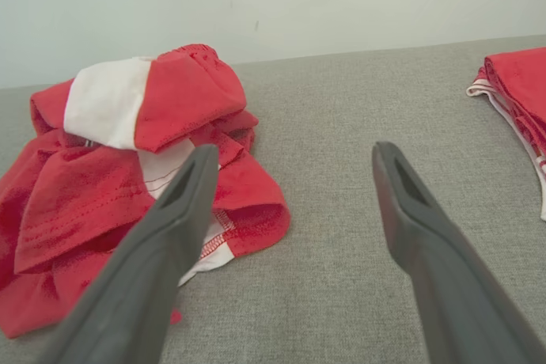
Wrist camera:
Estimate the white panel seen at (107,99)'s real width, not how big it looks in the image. 3.7 centimetres
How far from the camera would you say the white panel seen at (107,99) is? 20.0 centimetres
